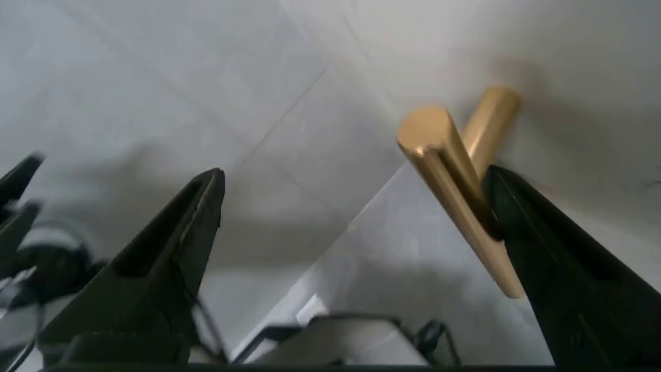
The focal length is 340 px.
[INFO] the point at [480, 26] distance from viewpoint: 0.212 metres
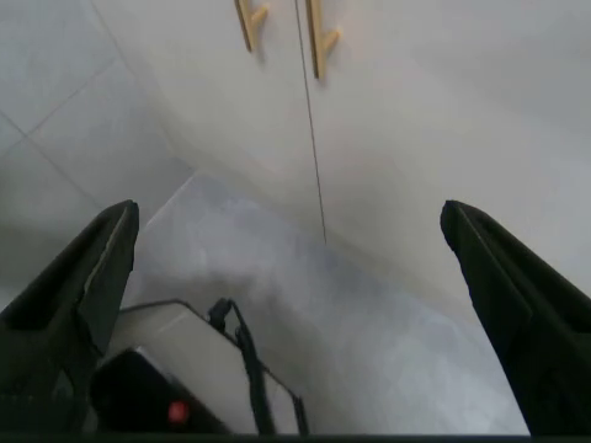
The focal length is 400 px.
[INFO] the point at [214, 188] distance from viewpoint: 0.995 metres
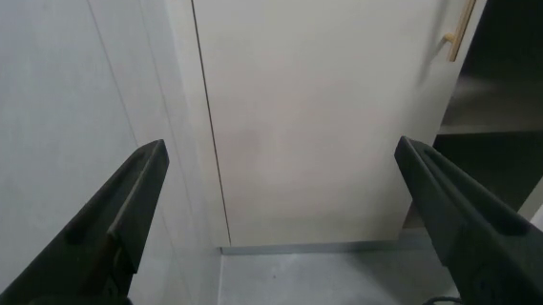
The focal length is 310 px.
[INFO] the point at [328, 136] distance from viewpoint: 0.541 metres
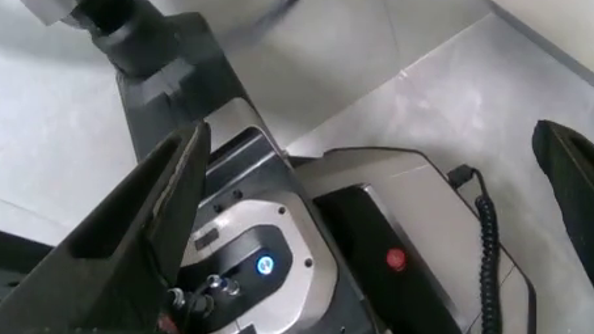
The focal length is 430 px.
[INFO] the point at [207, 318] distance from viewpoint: 0.409 metres
